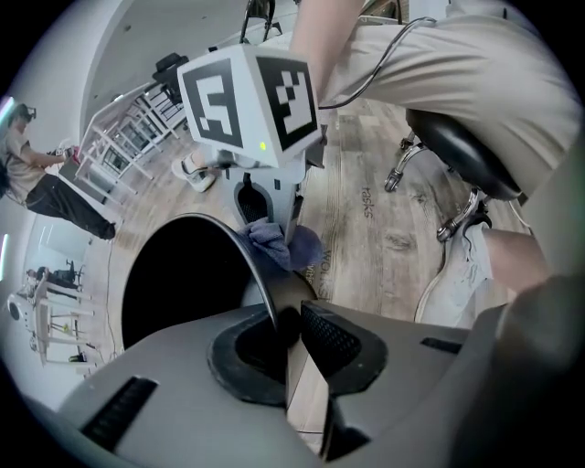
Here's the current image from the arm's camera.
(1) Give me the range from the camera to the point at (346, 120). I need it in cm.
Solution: Approx. 54.0 centimeters.
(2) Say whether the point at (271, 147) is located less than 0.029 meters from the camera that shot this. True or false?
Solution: False.
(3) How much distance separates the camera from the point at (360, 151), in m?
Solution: Approx. 0.432 meters.
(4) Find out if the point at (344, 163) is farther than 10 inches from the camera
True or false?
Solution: True.
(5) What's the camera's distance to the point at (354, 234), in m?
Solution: Approx. 0.321 meters.
